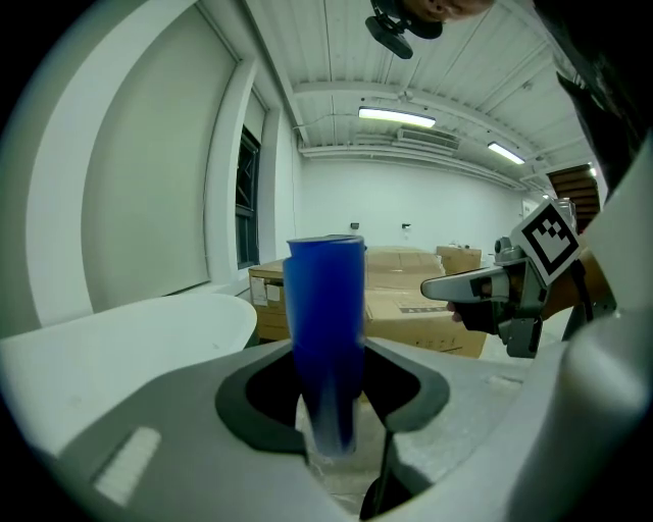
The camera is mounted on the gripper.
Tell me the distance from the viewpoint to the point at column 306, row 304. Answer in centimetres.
Approx. 6.9 centimetres.
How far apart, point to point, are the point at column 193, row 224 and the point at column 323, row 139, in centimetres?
Approx. 289.7 centimetres.
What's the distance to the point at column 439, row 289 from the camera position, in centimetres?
Approx. 17.2 centimetres.
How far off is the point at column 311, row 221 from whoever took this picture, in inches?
Approx. 115.6 inches.
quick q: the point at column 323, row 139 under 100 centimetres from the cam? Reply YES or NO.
NO.
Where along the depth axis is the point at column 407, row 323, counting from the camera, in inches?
Approx. 17.9 inches.
